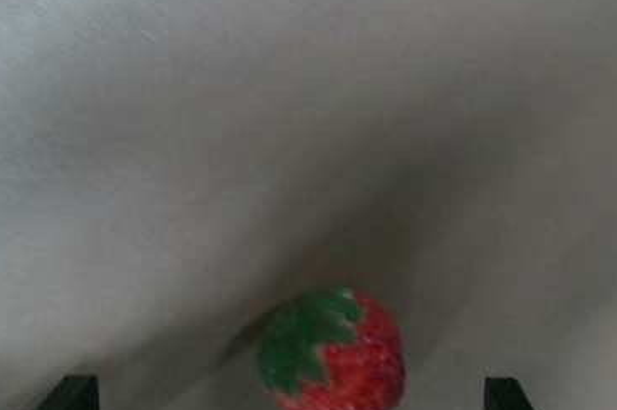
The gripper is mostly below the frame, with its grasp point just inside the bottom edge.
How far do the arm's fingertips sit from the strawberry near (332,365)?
2.9 cm

